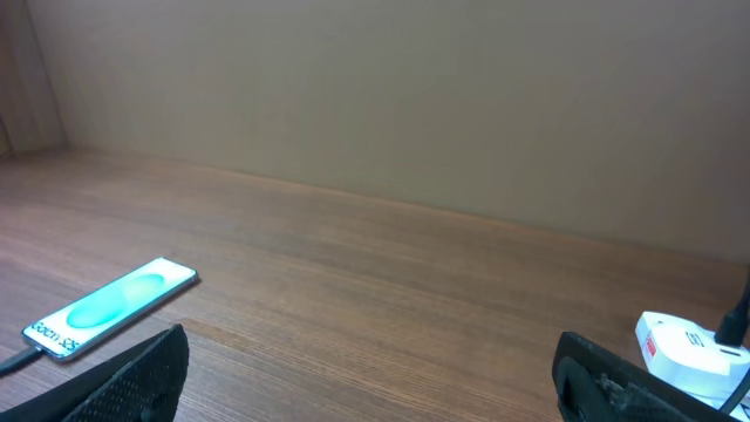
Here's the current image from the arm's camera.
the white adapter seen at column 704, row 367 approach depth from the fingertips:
13.2 centimetres.
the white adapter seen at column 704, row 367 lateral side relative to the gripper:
Right.
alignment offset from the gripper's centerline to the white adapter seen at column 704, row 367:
Right: 24.2 centimetres; down: 14.7 centimetres.
